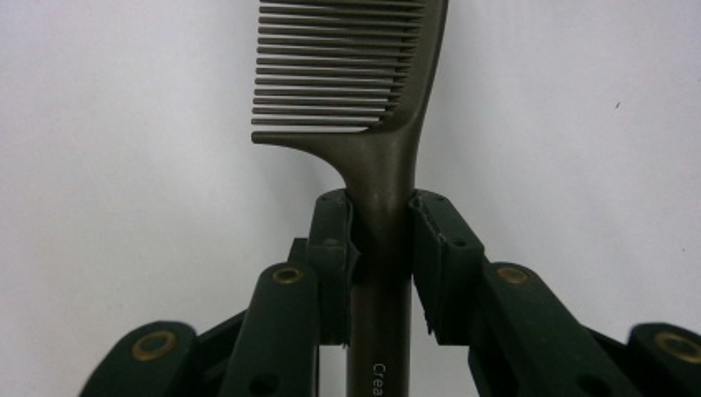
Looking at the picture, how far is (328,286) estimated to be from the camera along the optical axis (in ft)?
0.23

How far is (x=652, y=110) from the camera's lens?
0.535 feet

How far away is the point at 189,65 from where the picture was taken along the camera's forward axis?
148 millimetres

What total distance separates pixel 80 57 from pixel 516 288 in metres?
0.18

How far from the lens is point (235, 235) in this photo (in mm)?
146

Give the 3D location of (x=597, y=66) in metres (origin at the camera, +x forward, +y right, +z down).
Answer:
(0.162, 0.112, -0.059)

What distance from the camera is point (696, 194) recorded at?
16.3 cm

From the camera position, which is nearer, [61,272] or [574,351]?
[574,351]

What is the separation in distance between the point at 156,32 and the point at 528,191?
17.1 cm

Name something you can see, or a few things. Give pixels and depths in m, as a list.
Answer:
- dark comb [364,91]: 0.079 m

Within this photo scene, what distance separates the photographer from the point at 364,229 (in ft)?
0.28

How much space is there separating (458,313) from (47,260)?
15.6 centimetres

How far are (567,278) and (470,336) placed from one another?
0.364ft

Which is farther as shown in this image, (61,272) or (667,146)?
(667,146)

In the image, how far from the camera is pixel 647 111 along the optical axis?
16.3cm

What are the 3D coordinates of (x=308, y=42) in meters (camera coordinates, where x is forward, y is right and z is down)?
(0.078, -0.009, -0.034)

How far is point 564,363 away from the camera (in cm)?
4.8

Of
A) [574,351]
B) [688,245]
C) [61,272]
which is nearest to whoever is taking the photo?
[574,351]
